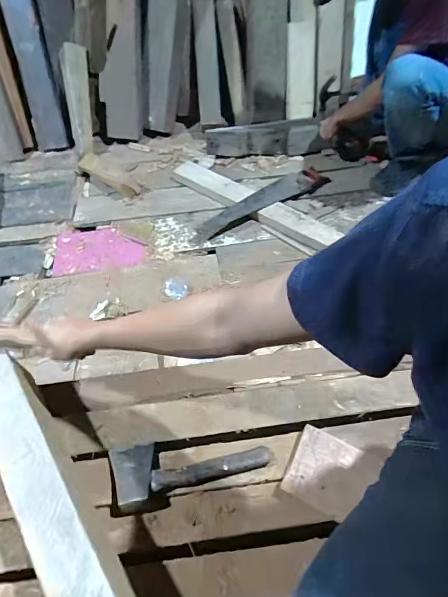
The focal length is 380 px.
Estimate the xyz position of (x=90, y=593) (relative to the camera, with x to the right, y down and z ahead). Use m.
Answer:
(-0.164, 0.364, 0.464)

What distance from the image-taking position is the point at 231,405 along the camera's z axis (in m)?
0.74

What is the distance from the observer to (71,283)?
45.92 inches

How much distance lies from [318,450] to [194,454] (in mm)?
219

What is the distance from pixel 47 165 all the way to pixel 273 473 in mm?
1504

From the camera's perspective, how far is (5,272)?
121.5cm

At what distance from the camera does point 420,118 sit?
1072 mm

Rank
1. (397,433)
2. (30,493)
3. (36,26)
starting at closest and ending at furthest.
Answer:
(30,493) < (397,433) < (36,26)

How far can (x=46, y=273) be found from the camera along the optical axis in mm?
1217

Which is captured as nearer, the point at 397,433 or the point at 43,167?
the point at 397,433

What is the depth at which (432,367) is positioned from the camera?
0.25 metres

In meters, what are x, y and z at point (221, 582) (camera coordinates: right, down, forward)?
(-0.004, 0.431, 0.571)

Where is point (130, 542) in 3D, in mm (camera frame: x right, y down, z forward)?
(-151, 394, 609)

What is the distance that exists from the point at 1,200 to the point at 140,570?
1.37 metres

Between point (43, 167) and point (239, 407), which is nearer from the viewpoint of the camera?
point (239, 407)

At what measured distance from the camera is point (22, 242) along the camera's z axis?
1305 mm

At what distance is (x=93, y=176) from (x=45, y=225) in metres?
0.29

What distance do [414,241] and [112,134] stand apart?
1.83 m

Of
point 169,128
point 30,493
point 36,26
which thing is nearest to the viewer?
point 30,493

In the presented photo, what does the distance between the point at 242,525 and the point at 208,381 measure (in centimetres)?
26.6

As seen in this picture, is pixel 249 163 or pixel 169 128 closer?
pixel 249 163

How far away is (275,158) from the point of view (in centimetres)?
157.0

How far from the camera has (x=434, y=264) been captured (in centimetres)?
21.3
